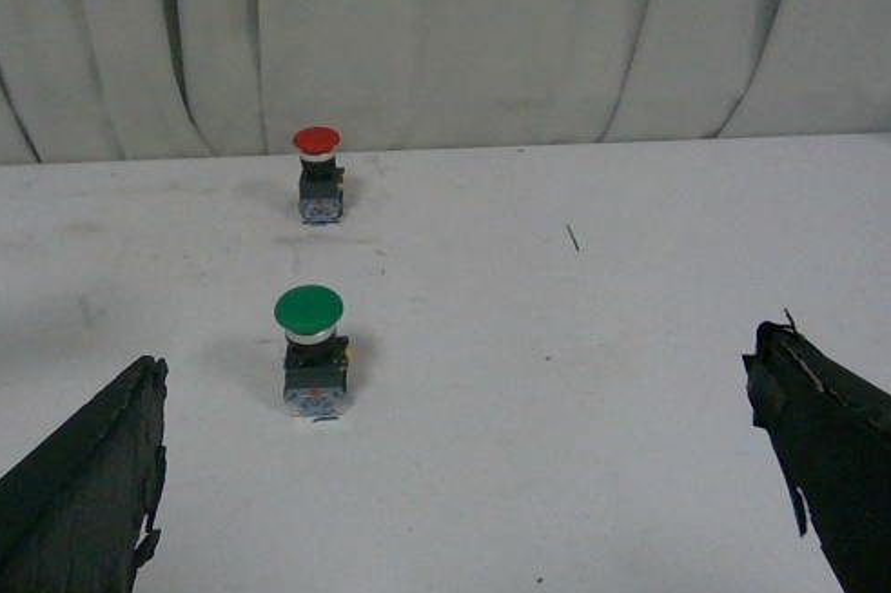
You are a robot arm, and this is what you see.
Q: Would a gripper starting at the right edge of the image have more or less risk of hitting the green button seen at [309, 311] than one at the left edge?
A: less
Q: If a robot cleared objects in order of distance from the camera, farthest first, would the green button seen at [309, 311] be cleared before the red-capped button seen at [313, 142]?
A: no
Q: With y measured downward from the top of the image, whose center has the higher y number, the red-capped button seen at [313, 142] or the green button seen at [309, 311]?
A: the green button
Q: If the lens is focused on the red-capped button seen at [313, 142], should I tell the photographer to turn the focus farther or nearer to sharpen the green button seen at [309, 311]?
A: nearer
